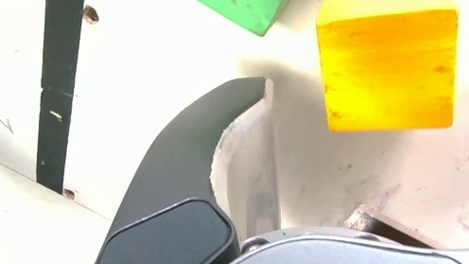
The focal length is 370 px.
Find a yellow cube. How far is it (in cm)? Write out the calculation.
Position in the image: (386, 39)
Edges: (320, 58), (455, 54)
Size in pixels = sqrt((455 - 320)**2 + (58 - 54)**2) = 135 px
Physical size ~ 3.9 cm
Distance from the camera = focal length * physical size / size in pixels = 370 * 3.9 / 135 = 10.7 cm
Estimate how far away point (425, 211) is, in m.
0.188
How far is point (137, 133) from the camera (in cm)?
20.7
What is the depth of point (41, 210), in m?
0.268
